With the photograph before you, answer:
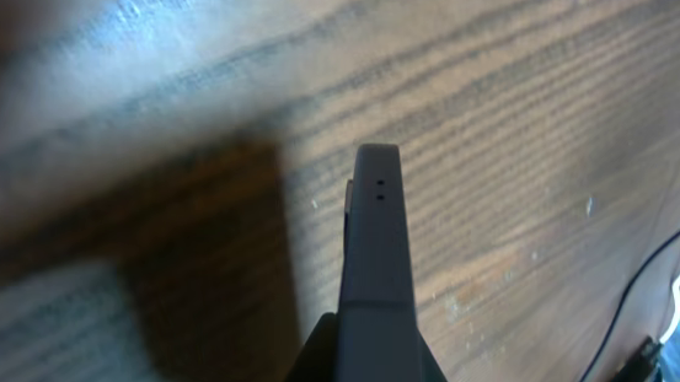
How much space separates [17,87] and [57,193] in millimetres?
20

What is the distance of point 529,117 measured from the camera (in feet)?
0.542

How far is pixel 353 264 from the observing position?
7.4cm

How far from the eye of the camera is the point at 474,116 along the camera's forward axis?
0.471 feet

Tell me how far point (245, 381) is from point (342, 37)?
0.106 metres

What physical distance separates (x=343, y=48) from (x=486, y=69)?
0.062m

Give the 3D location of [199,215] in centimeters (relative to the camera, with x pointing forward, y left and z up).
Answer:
(9.7, 3.4, -0.6)

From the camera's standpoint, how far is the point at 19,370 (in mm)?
87

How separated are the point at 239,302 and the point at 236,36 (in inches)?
2.77

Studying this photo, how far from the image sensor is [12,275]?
0.080 meters

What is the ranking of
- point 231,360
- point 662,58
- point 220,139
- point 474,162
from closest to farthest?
point 220,139, point 231,360, point 474,162, point 662,58

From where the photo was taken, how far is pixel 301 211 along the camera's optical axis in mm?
115

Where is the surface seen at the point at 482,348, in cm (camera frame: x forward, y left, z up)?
(22.4, -8.1, -9.0)

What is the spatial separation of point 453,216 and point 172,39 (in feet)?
0.388

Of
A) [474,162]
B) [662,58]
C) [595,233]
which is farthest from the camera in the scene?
[595,233]

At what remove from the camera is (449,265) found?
17.1cm

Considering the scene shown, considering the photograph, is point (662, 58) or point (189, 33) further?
point (662, 58)

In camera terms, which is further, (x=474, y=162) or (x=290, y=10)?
(x=474, y=162)

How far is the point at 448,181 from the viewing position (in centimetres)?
14.8

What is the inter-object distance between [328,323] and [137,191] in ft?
0.164

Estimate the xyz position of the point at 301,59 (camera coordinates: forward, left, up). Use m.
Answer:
(0.098, 0.009, 0.032)

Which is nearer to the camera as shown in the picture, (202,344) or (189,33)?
(189,33)

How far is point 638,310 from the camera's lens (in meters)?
0.445
